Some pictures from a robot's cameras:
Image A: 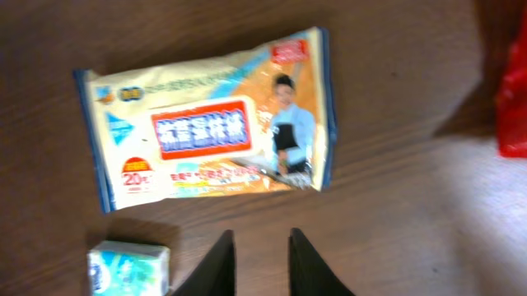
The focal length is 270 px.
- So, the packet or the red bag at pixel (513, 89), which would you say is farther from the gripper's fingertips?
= red bag
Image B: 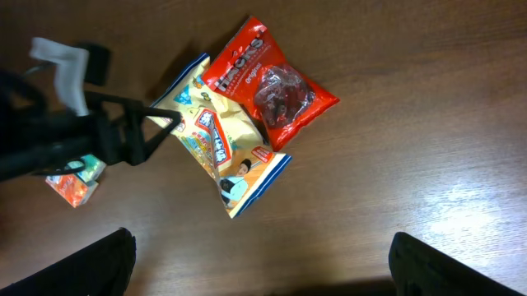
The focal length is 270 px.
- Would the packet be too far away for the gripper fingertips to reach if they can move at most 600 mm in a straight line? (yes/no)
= No.
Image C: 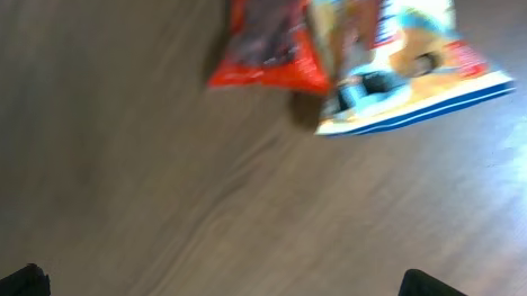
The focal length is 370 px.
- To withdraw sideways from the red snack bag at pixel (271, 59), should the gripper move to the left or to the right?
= left
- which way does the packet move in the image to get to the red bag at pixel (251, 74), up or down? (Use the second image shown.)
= up
